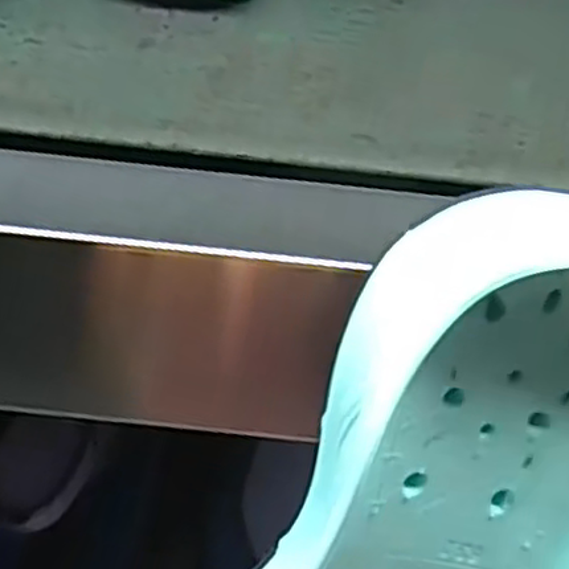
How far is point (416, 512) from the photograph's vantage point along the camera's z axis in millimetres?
206

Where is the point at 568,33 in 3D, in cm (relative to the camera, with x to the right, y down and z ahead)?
(13.7, -12.1, 39.5)

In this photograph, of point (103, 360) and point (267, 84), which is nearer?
point (267, 84)

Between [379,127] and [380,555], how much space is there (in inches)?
6.90

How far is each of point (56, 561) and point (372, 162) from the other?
476 mm

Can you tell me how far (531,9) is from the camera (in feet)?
1.36

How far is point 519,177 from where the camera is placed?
307mm

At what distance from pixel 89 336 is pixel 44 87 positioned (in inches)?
10.72

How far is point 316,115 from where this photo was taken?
332 millimetres

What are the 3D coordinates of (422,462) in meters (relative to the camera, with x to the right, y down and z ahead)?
(0.034, 0.043, 0.201)

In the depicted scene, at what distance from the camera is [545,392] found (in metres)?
0.20

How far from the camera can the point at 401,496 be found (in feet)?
0.67

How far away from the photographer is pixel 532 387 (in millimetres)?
201

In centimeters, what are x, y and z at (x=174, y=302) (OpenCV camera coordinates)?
(-6.8, 1.1, 54.0)

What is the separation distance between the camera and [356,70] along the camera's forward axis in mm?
358

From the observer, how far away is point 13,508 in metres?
0.67

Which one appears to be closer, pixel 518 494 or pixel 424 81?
pixel 518 494

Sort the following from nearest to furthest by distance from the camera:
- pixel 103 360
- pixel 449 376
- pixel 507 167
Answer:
pixel 449 376
pixel 507 167
pixel 103 360

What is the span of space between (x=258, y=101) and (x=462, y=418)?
0.593 feet

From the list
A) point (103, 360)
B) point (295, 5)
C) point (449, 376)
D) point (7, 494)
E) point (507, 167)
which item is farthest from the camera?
point (7, 494)

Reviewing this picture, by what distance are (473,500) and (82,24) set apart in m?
0.28

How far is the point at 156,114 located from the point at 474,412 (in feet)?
0.62

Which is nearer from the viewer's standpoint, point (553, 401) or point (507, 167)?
point (553, 401)
